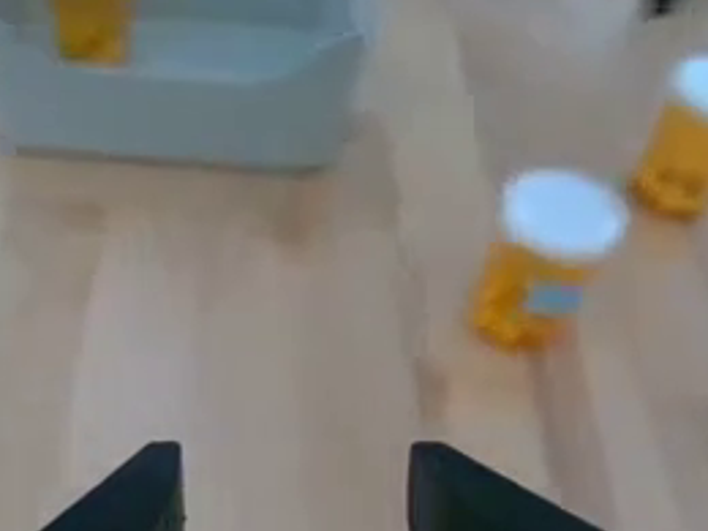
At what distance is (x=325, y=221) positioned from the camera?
1.400 feet

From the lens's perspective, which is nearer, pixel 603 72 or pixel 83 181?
pixel 83 181

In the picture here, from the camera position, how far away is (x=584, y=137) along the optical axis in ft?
1.641

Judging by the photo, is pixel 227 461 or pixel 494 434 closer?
pixel 227 461

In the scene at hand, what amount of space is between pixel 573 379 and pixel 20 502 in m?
0.229

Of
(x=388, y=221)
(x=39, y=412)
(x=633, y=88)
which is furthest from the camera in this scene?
(x=633, y=88)

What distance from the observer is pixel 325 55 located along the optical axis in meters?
0.395

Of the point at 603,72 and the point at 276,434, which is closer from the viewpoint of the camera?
the point at 276,434

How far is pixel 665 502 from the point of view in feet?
1.146

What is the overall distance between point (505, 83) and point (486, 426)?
23.6 centimetres

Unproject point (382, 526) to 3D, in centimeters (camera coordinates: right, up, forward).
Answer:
(1.0, -9.6, 32.2)

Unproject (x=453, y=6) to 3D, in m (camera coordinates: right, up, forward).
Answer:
(0.059, 0.159, 0.575)

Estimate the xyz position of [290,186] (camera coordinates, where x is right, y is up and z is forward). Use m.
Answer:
(-0.033, 0.038, 0.440)

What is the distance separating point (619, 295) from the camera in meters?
0.422

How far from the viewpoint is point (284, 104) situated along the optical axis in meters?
0.412

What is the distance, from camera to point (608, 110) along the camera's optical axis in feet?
1.708

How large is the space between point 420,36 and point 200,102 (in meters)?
0.186

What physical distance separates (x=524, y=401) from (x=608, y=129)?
199 millimetres

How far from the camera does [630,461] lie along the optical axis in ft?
1.180

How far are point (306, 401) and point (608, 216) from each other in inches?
5.35

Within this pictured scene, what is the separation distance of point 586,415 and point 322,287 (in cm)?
12.2

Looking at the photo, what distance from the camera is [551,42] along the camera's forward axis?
562 millimetres

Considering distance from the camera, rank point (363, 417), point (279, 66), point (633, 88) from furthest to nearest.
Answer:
1. point (633, 88)
2. point (279, 66)
3. point (363, 417)
